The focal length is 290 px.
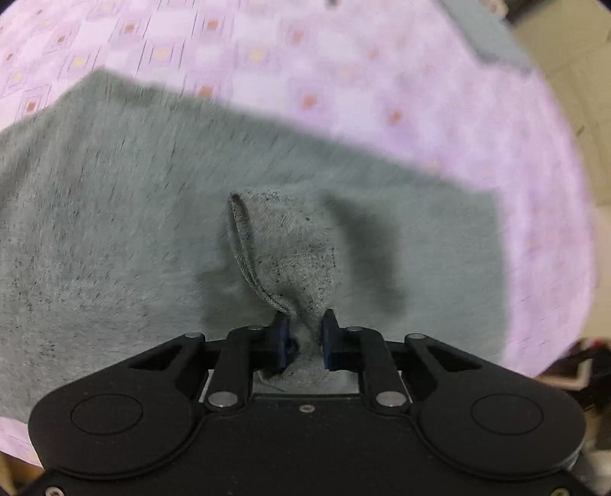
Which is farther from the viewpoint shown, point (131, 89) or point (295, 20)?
point (295, 20)

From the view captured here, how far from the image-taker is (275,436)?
4.9 centimetres

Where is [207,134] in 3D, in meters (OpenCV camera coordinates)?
(-0.066, -0.077, 0.167)

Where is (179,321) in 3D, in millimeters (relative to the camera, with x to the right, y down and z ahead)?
(-79, 43, 159)

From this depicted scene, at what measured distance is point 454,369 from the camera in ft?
0.247

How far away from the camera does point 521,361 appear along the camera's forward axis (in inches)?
10.34

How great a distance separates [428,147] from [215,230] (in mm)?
201

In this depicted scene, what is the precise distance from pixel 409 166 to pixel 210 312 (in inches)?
7.50

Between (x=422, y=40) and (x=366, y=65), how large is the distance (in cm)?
13.9

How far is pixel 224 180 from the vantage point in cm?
16.6

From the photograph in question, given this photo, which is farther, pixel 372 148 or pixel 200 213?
pixel 372 148

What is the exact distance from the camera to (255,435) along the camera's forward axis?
0.048 meters

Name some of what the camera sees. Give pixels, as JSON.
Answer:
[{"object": "hem strip", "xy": [244, 248]}]

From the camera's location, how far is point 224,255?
16.8 cm

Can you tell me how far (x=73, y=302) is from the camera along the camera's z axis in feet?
0.429

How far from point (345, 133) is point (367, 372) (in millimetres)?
182

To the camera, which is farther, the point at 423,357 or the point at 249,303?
the point at 249,303

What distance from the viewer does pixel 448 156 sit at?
244 mm
